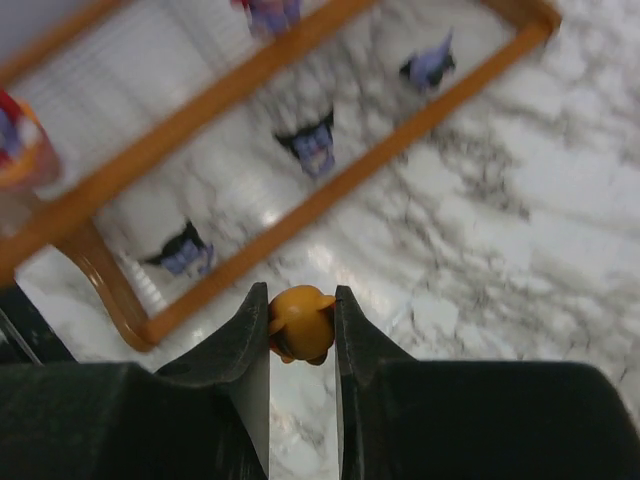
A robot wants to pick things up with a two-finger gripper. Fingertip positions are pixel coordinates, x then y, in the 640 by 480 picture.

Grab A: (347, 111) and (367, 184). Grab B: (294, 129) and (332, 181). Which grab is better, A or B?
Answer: B

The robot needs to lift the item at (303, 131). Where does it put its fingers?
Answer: [[302, 121], [333, 187]]

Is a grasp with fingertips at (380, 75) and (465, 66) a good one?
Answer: Yes

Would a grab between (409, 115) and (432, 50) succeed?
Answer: Yes

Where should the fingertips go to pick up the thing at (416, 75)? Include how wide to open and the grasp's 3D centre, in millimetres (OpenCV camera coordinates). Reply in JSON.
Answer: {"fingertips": [[394, 83], [456, 80]], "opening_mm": 58, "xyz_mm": [98, -154, 376]}

